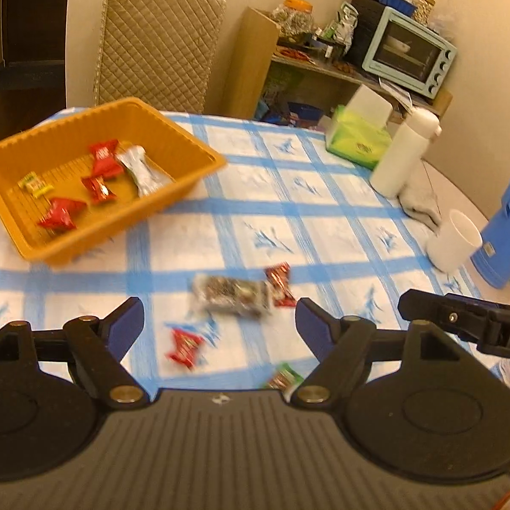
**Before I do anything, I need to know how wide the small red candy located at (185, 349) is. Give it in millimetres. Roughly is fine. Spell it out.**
twenty-eight millimetres

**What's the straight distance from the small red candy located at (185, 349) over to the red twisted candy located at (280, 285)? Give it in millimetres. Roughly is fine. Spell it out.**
one hundred thirty-five millimetres

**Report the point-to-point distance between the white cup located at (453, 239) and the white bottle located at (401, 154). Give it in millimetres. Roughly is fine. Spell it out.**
one hundred eighty-three millimetres

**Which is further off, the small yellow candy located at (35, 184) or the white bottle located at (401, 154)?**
the white bottle

